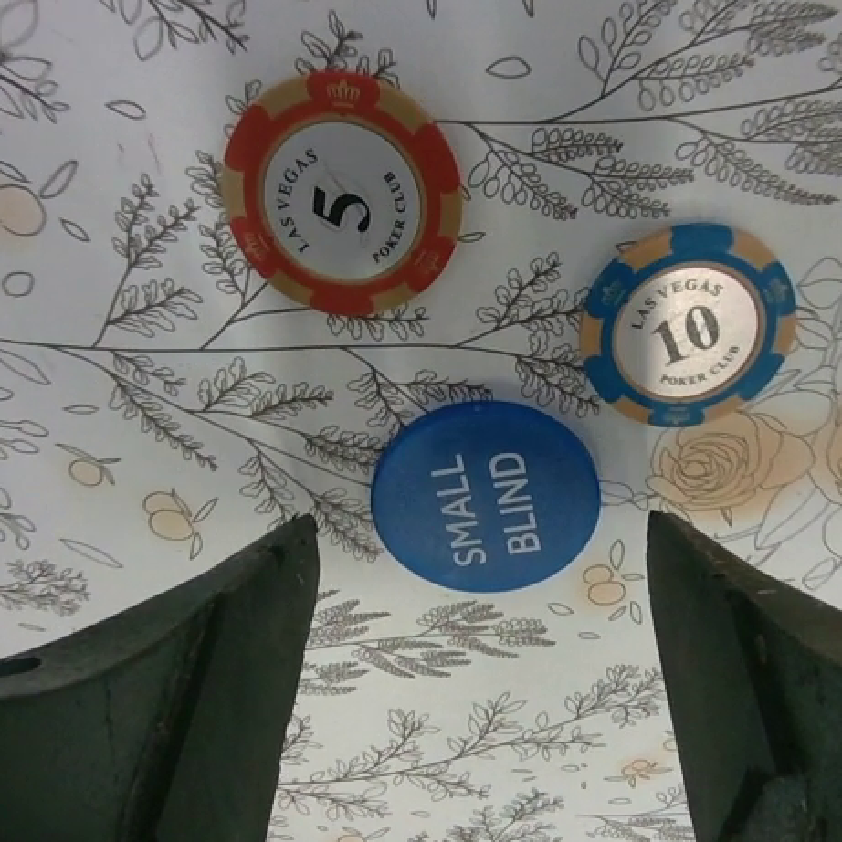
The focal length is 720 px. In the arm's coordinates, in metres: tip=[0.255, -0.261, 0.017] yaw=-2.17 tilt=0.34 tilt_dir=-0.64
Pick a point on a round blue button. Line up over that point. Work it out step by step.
Round blue button: pixel (484, 488)
Where the gripper would land: (479, 520)
Offset right in the image ≈ 0.001 m
Offset up in the image ≈ 0.008 m
Image right, in the arm's axes = (cos(yaw), sin(yaw)) = (cos(-2.17), sin(-2.17)) = (-0.564, -0.826)
Image up, in the arm's axes = (-sin(yaw), cos(yaw)) = (0.826, -0.564)
Move = offset right × image right + offset up × image up = 0.001 × (-0.564, -0.826) + 0.008 × (0.826, -0.564) = (0.006, -0.005) m
Goal = tip + move = (0.255, -0.261) + (0.006, -0.005) = (0.261, -0.266) m
Length of the move = √(0.006² + (-0.005)²) = 0.008 m
Lined up before the move (within 0.02 m)? 0.008 < 0.02, so yes
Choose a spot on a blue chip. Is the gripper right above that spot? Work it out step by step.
Blue chip: pixel (687, 327)
Where the gripper would land: (479, 520)
Offset right in the image ≈ 0.038 m
Offset up in the image ≈ 0.043 m
Image right, in the arm's axes = (cos(yaw), sin(yaw)) = (cos(-2.17), sin(-2.17)) = (-0.564, -0.826)
Image up, in the arm's axes = (-sin(yaw), cos(yaw)) = (0.826, -0.564)
Move = offset right × image right + offset up × image up = 0.038 × (-0.564, -0.826) + 0.043 × (0.826, -0.564) = (0.014, -0.056) m
Goal = tip + move = (0.255, -0.261) + (0.014, -0.056) = (0.269, -0.317) m
Length of the move = √(0.014² + (-0.056)²) = 0.058 m
Lined up (within 0.02 m)? 0.058 ≥ 0.02, so no
